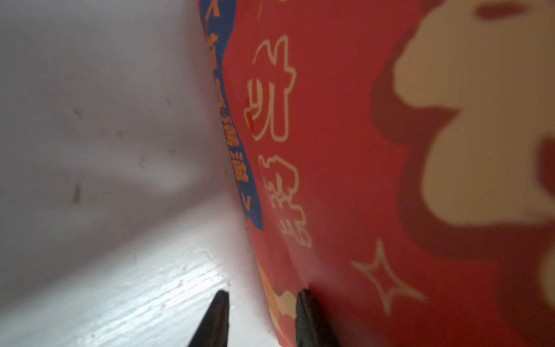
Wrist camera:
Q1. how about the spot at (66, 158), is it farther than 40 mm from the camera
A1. yes

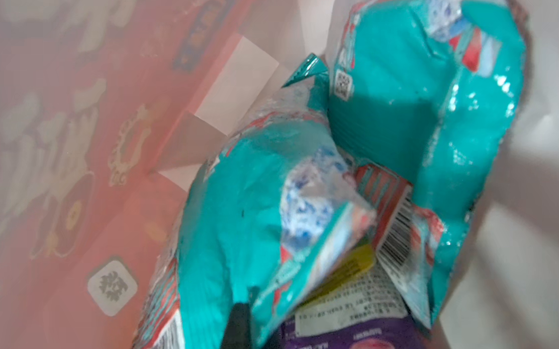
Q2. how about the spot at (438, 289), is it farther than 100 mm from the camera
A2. yes

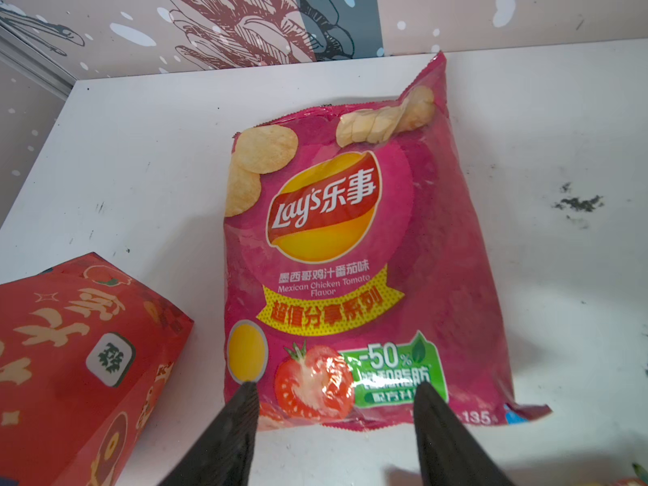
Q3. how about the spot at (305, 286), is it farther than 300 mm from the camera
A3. no

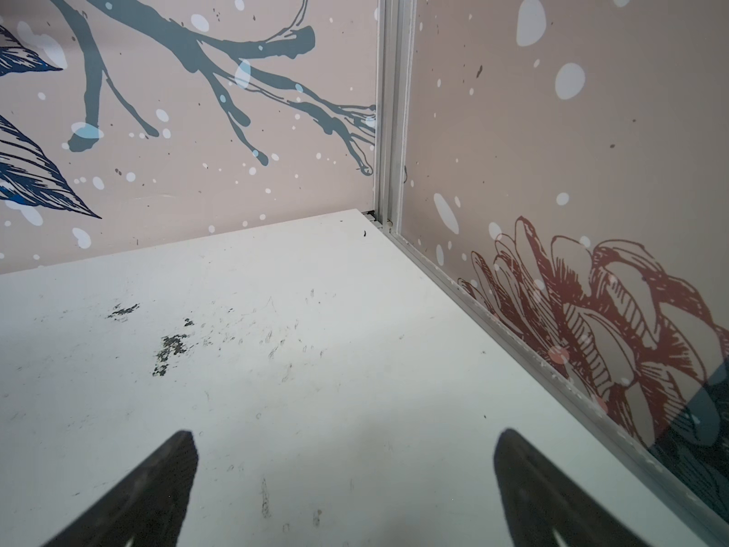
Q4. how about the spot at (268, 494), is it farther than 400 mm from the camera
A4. no

